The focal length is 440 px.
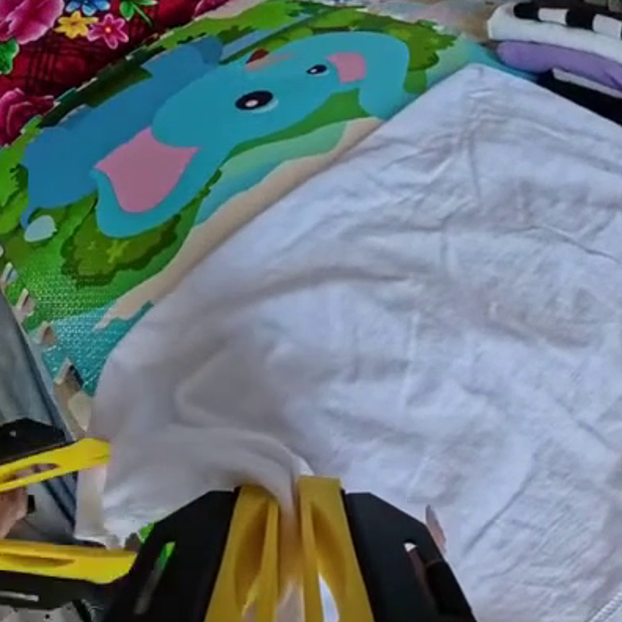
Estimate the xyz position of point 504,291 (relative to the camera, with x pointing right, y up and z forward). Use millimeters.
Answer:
(148, 22, 333)

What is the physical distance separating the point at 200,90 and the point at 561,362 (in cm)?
59.8

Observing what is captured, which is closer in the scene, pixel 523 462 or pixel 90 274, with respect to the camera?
pixel 523 462

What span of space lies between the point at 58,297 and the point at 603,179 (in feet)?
1.869

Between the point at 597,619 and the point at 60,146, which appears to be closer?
the point at 597,619

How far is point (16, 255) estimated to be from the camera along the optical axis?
0.530m

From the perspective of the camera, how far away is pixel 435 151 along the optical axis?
447 millimetres

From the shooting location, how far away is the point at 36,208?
0.570 m

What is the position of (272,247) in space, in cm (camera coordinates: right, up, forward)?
(-3.3, 5.7, 40.0)

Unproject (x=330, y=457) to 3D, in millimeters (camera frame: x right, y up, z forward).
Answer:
(14, -95, 281)

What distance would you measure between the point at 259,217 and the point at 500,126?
26.9 cm

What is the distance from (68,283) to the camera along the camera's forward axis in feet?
1.525

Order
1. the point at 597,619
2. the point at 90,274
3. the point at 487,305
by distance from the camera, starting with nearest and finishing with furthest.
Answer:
1. the point at 597,619
2. the point at 487,305
3. the point at 90,274

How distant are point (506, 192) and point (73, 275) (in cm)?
44.9

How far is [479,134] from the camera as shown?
447 millimetres

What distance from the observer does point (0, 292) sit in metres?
0.584

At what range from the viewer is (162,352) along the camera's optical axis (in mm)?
361

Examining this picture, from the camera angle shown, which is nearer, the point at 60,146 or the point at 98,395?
the point at 98,395

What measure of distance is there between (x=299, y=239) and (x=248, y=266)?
5.0cm

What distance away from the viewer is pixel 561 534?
9.06 inches

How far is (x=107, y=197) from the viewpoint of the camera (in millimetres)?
533

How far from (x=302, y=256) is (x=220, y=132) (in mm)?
268

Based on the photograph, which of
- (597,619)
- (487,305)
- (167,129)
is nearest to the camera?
(597,619)
